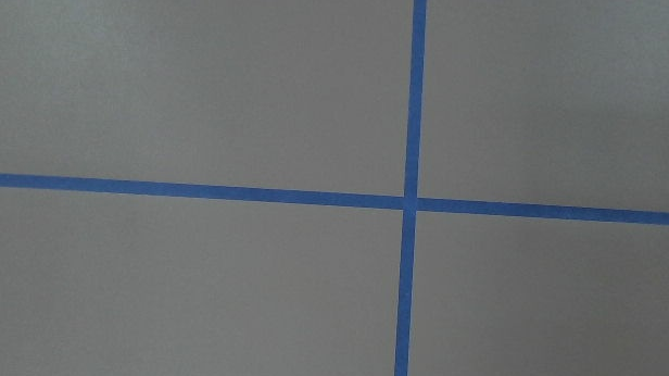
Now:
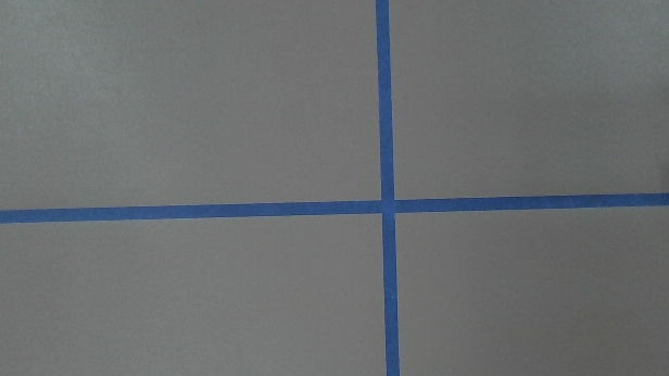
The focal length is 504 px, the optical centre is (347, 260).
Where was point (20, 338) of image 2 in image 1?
[25, 305]
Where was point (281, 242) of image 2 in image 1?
[300, 230]
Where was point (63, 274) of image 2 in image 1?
[76, 244]
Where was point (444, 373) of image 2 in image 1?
[452, 374]
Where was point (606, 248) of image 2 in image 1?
[621, 263]
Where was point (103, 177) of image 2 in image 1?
[125, 150]
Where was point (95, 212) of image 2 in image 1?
[113, 184]
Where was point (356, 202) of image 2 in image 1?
[378, 197]
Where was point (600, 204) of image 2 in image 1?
[618, 219]
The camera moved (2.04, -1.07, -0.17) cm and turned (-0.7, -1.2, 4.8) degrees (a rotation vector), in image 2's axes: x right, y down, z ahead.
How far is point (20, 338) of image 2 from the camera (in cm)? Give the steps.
Same point in image 1: (25, 305)
Lens distortion: small
With the camera's turn undone = (25, 305) rotated by (0.7, 1.2, -4.8) degrees = (45, 324)
Parallax in x = 45 - 20 = 25 px
Pixels from centre = 45 - 347 = -302 px
Depth = (focal length * move right - pixels from centre * move ahead) / parallax = (504 * 2.04 - (-302) * (-0.17)) / 25 = (1028.16 - 51.34) / 25 = 976.82 / 25 = 39.1 cm
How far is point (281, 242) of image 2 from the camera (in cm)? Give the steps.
Same point in image 1: (300, 230)
Lens distortion: small
With the camera's turn undone = (300, 230) rotated by (0.7, 1.2, -4.8) degrees = (308, 227)
Parallax in x = 308 - 281 = 27 px
Pixels from centre = 308 - 347 = -39 px
Depth = (focal length * move right - pixels from centre * move ahead) / parallax = (504 * 2.04 - (-39) * (-0.17)) / 27 = (1028.16 - 6.63) / 27 = 1021.53 / 27 = 37.8 cm
